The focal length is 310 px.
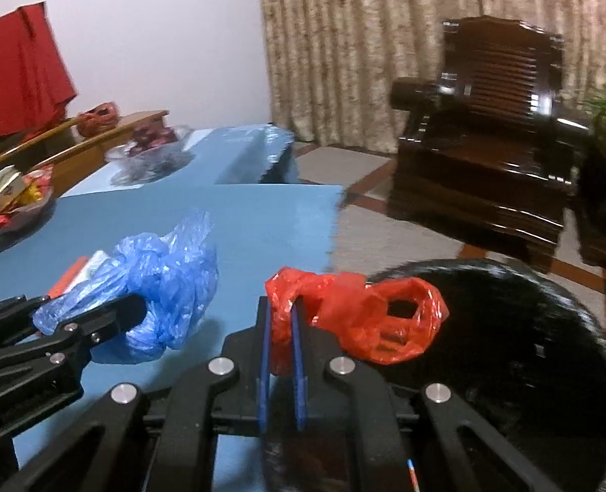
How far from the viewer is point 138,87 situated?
1.575 meters

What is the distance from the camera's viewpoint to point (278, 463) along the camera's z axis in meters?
0.172

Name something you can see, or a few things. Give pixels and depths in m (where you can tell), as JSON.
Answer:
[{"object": "black bin", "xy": [507, 355], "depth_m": 0.294}, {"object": "red plastic bag", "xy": [360, 315]}, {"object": "dark wooden armchair", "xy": [487, 141], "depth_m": 1.238}]

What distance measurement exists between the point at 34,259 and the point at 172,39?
1.851 metres

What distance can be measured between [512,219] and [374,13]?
62.91 inches

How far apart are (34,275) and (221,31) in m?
2.215

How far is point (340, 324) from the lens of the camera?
12.8cm

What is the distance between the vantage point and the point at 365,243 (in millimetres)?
1262

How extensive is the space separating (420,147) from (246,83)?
5.580 feet

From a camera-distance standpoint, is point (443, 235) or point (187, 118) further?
point (187, 118)

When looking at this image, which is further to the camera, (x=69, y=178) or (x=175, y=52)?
(x=175, y=52)

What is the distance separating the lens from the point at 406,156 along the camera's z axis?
1207 mm

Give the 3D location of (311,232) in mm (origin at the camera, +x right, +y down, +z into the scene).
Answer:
(13, -21, 460)

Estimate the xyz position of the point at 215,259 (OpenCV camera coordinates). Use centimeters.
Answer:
(-5.3, 0.9, 18.2)

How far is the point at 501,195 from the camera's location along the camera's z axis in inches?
38.97

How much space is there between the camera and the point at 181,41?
5.461 ft

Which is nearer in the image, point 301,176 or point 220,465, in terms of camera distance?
point 220,465

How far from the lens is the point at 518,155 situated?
1.073m
